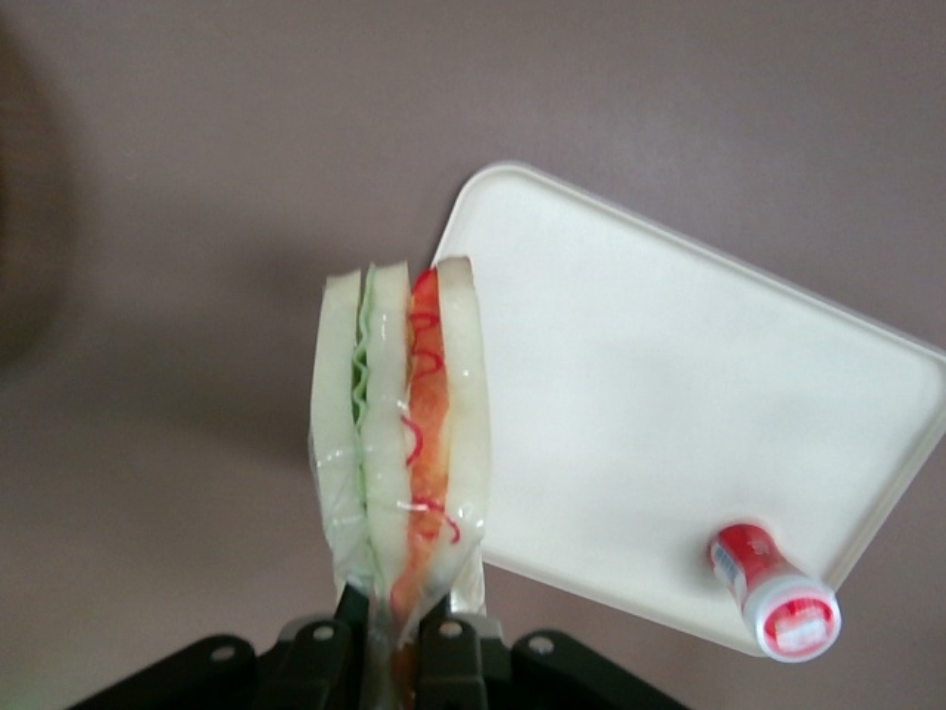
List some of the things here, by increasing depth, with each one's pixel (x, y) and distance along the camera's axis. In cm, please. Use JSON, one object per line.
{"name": "red and white bottle", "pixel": [794, 617], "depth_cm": 35.9}
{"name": "white tray", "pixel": [654, 391], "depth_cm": 40.6}

